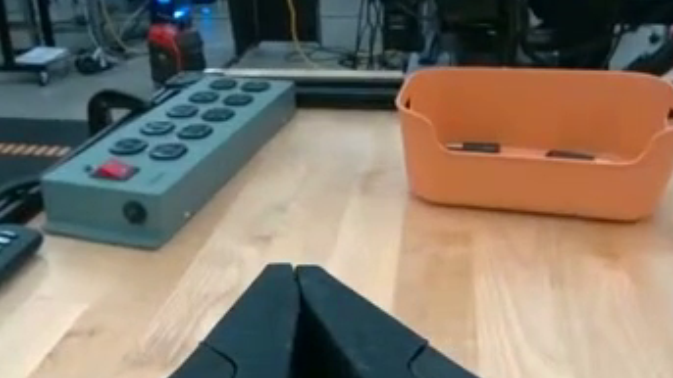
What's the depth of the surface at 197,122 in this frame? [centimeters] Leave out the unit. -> 65.8
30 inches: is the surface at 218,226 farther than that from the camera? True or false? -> false
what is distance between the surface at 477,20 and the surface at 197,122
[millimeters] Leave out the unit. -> 315
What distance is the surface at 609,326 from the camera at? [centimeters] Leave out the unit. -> 39.7
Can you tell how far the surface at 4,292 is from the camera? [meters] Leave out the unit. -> 0.431
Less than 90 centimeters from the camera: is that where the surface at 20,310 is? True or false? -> true
